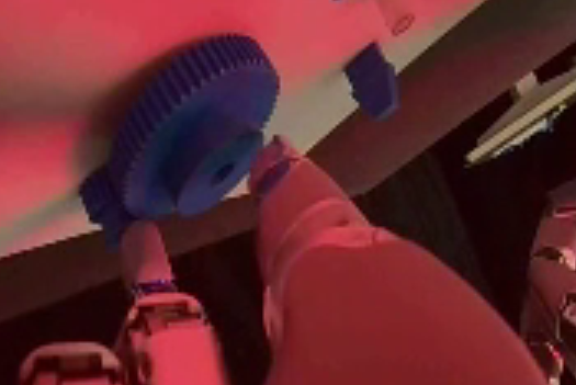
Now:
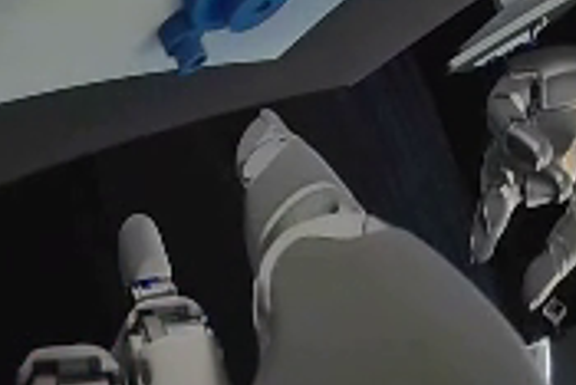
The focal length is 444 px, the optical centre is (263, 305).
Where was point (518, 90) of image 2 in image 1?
[567, 239]
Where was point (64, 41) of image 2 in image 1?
out of view
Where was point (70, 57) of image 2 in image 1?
out of view
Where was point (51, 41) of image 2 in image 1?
out of view
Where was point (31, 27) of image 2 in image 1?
out of view
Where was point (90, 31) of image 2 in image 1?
out of view
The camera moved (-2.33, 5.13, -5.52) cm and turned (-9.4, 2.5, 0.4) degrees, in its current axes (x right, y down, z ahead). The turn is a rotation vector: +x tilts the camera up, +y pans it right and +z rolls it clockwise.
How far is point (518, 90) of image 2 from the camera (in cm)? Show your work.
In image 1: (567, 239)
Lens distortion: too large to triangulate
Estimated depth ≈ 23.7 cm
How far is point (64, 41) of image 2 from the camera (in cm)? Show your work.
In image 1: out of view, so can't triangulate
Estimated depth ≈ 16.0 cm
